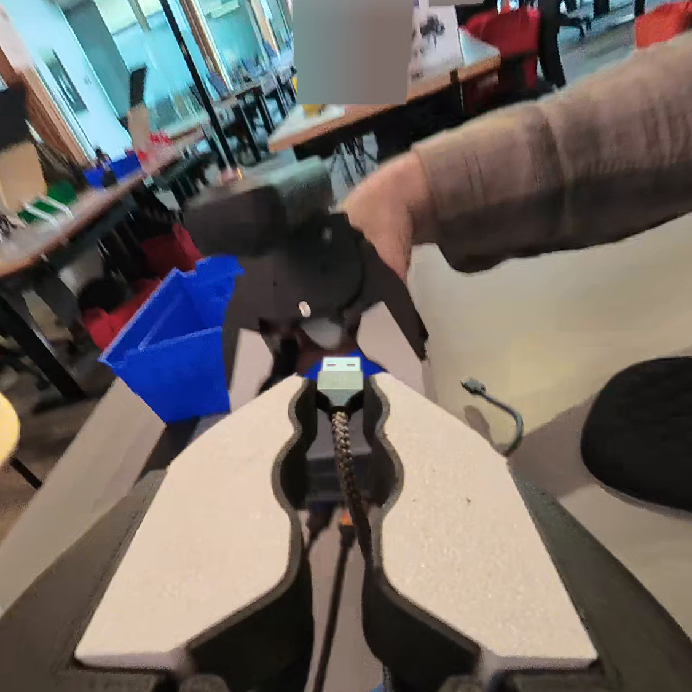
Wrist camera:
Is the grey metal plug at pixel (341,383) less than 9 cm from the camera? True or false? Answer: false
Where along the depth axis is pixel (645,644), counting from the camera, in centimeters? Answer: about 5.9 cm
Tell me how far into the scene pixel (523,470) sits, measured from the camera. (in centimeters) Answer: about 34.2 cm
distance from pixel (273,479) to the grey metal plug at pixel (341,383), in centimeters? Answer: about 5.5 cm
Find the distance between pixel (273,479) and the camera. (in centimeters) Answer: about 8.8 cm
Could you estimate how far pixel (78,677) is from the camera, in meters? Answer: about 0.054 m
